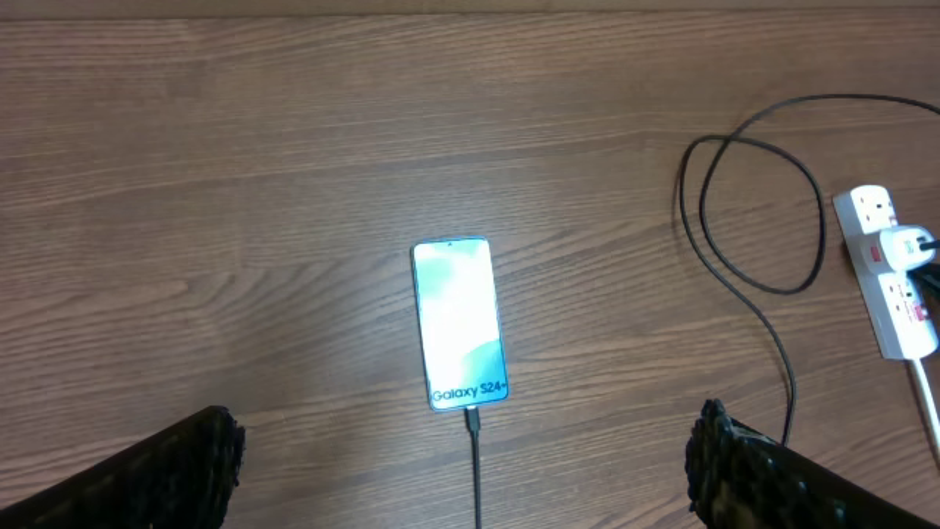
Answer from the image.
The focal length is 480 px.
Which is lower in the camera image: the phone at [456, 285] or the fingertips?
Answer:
the fingertips
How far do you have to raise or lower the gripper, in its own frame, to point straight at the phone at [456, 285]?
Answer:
147 mm down
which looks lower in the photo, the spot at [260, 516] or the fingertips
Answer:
the spot at [260, 516]
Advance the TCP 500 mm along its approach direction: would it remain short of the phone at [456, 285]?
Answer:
no
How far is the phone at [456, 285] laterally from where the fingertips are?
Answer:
15 mm left
